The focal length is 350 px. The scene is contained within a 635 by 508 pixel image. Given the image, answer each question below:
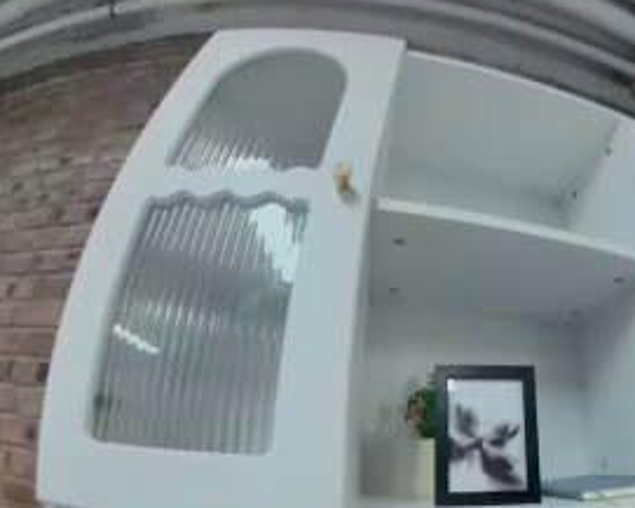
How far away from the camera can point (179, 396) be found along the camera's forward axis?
313 mm

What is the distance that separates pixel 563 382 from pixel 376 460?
1.133 feet

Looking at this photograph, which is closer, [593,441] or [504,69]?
[593,441]

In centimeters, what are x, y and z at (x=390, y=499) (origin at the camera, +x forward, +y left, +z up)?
(37.1, -6.7, -29.9)

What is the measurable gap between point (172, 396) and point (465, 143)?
0.613m

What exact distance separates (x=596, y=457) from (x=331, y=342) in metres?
0.472

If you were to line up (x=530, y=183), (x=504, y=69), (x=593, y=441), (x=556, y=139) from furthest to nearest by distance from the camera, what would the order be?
1. (x=504, y=69)
2. (x=530, y=183)
3. (x=556, y=139)
4. (x=593, y=441)

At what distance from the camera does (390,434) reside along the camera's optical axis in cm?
46.8

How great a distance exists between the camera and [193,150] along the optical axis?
0.466 m

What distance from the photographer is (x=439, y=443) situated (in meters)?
0.308

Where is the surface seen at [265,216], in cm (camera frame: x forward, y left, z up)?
(39.2, 5.1, 3.7)

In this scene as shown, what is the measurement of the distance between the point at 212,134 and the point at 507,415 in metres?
0.472

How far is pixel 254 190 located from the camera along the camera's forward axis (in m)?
0.406

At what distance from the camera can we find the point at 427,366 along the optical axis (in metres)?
0.515

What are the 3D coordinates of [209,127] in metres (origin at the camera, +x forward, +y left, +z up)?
(0.485, 0.135, 0.155)

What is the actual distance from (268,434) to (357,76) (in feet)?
1.468

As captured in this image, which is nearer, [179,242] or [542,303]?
[179,242]

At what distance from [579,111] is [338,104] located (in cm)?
40.5

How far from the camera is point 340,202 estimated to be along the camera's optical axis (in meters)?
0.384

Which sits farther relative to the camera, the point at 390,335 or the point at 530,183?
the point at 530,183

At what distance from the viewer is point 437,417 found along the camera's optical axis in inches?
12.75

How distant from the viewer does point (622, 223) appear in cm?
44.4

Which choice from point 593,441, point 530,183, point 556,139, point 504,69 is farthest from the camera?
point 504,69
